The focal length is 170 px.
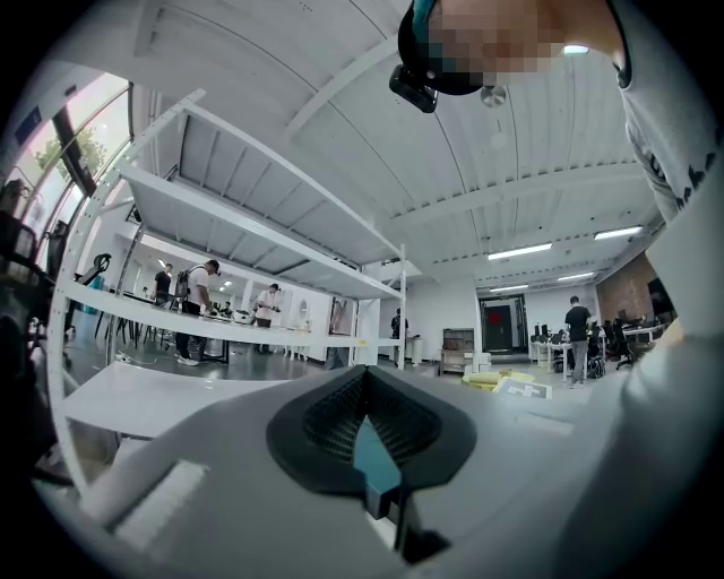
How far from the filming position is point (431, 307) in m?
4.657

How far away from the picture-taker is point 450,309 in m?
4.418

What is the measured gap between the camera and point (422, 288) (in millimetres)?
4913

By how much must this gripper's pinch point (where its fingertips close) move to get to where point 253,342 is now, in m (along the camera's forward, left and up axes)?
(0.438, 0.412, -0.160)

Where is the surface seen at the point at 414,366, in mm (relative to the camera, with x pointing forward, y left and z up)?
(3791, -1240, -2002)

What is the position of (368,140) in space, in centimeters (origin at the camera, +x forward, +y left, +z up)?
(140.6, -4.8, 144.6)

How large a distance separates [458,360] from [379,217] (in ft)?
13.481

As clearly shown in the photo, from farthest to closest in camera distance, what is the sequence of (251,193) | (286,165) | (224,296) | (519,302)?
(224,296)
(519,302)
(251,193)
(286,165)

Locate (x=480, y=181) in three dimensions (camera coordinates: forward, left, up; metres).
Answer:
(1.669, -1.445, 1.278)

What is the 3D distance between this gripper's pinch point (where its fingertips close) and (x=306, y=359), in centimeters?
415.2

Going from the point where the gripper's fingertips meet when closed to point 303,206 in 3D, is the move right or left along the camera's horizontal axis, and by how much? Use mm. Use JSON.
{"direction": "left", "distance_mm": 411}

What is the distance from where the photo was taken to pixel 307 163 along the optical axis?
4.812ft

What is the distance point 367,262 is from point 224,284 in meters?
6.457

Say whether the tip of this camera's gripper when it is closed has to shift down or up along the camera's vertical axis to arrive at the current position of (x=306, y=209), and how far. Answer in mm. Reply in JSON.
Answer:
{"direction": "up", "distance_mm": 574}

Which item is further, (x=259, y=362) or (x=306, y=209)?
(x=259, y=362)

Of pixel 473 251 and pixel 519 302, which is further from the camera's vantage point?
pixel 519 302

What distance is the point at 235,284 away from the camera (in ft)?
18.777

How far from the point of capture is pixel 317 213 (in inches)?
43.85

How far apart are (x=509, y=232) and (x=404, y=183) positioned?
2227 mm

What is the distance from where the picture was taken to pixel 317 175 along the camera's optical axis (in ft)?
5.286

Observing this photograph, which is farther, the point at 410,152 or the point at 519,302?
the point at 519,302

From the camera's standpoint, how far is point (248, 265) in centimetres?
105.1

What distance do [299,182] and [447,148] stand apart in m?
1.571

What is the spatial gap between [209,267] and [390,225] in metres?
2.880

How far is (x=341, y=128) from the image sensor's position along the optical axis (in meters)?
1.280

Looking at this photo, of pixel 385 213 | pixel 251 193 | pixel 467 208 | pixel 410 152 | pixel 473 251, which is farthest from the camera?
pixel 473 251

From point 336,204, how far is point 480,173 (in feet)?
6.042
